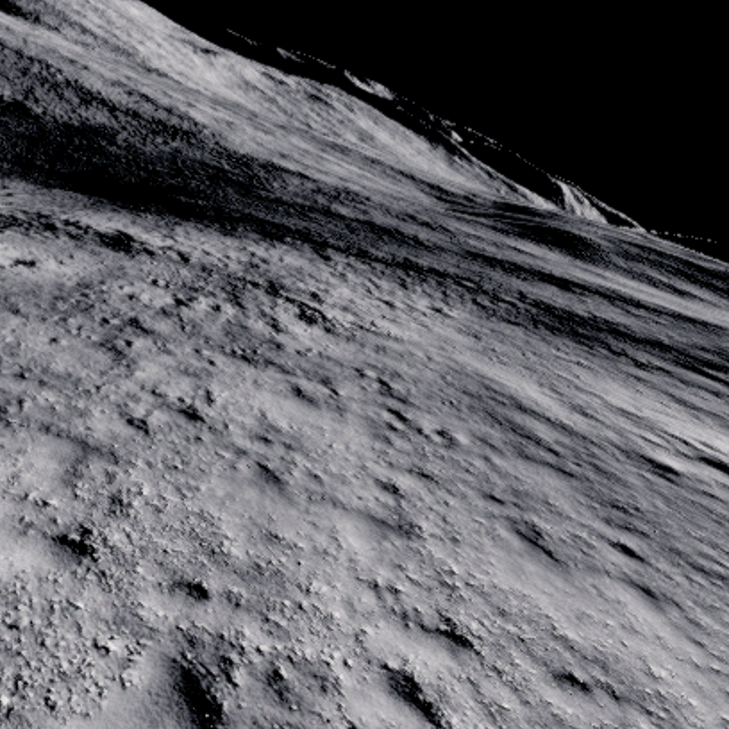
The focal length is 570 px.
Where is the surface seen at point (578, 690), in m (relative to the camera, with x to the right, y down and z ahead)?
(2.26, 3.46, 5.71)

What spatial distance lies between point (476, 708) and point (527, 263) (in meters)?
57.9

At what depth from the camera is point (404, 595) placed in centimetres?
649

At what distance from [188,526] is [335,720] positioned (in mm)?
3000

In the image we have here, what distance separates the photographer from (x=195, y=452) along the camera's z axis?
8.50 m

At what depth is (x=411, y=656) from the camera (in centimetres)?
554

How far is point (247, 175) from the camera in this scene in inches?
2773

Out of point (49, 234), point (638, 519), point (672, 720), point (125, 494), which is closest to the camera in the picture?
point (672, 720)

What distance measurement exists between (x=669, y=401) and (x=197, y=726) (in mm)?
23639

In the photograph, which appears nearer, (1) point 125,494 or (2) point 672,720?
(2) point 672,720

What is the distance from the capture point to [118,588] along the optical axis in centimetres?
536

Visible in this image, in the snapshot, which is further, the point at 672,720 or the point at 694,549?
the point at 694,549

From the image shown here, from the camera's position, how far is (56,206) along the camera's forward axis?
125 ft

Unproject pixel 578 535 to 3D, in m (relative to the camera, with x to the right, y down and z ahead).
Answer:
(3.60, 2.90, 9.38)

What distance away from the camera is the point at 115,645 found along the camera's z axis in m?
4.69

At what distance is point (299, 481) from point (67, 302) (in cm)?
948

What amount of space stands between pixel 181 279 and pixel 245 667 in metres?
18.5

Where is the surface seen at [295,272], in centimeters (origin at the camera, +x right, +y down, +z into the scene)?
(-353, -458, 3000)

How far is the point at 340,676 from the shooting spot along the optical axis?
5.04 meters

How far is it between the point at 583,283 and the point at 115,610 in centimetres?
5433

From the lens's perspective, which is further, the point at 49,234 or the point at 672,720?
the point at 49,234

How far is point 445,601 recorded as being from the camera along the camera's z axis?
21.7ft

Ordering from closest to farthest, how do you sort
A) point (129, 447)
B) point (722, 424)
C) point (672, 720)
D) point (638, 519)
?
1. point (672, 720)
2. point (129, 447)
3. point (638, 519)
4. point (722, 424)
